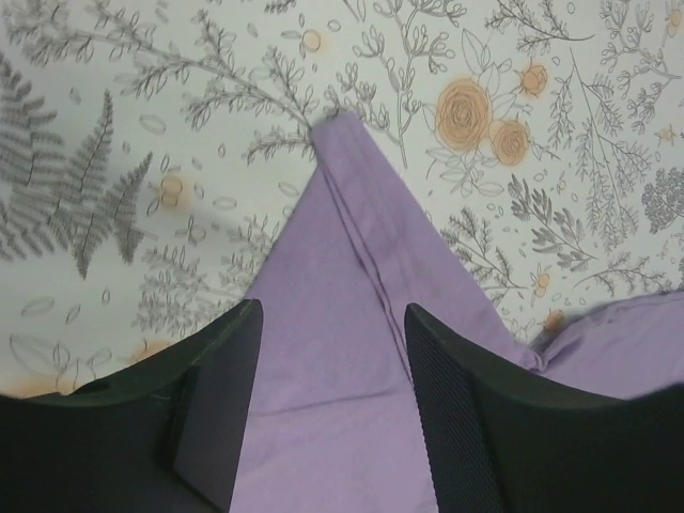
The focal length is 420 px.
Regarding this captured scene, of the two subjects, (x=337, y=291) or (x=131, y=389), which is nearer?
(x=131, y=389)

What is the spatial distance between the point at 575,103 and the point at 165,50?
9.70 inches

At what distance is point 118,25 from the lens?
6.46 inches

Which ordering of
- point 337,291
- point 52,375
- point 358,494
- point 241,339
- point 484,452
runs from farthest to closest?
point 358,494 → point 337,291 → point 52,375 → point 241,339 → point 484,452

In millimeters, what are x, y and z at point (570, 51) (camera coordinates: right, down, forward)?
(147, -129, 256)

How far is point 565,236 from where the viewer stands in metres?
0.294

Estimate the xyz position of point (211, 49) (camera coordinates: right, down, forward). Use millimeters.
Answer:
(-53, -91, 179)

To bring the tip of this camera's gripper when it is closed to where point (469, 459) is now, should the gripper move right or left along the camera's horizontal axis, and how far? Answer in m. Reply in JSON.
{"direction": "right", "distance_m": 0.027}

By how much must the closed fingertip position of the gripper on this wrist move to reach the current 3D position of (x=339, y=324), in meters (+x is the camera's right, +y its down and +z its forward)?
(0.005, 0.018, 0.088)

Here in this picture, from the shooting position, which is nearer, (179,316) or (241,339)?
(241,339)

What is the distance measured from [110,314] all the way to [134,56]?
111 millimetres

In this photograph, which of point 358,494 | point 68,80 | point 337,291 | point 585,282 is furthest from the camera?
point 585,282

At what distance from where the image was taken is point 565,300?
311mm

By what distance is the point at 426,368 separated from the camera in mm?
113

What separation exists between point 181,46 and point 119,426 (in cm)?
16.8

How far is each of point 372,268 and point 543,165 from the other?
5.36 inches

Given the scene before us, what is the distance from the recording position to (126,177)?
178mm

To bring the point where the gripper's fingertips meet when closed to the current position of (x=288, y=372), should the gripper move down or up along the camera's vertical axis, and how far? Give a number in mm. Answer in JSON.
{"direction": "down", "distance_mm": 44}

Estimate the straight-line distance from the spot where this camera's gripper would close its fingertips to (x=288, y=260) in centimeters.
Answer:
7.2

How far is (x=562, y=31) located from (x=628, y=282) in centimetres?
20.6

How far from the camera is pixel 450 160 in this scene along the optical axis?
0.241 m

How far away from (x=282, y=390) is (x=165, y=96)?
158 millimetres

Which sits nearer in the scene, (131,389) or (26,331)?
(131,389)

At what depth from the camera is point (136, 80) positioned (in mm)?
171

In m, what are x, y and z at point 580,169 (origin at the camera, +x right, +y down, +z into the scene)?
(0.169, -0.062, 0.284)

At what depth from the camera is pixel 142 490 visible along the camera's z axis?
2.58 inches

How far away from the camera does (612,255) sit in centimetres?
32.1
